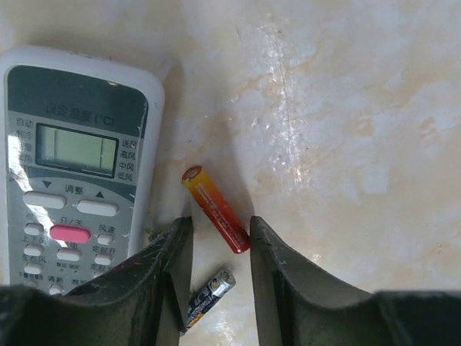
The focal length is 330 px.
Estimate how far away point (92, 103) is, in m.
0.11
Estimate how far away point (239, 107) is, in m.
0.13
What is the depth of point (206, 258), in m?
0.16
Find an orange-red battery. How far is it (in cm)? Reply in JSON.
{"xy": [206, 193], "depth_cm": 14.2}
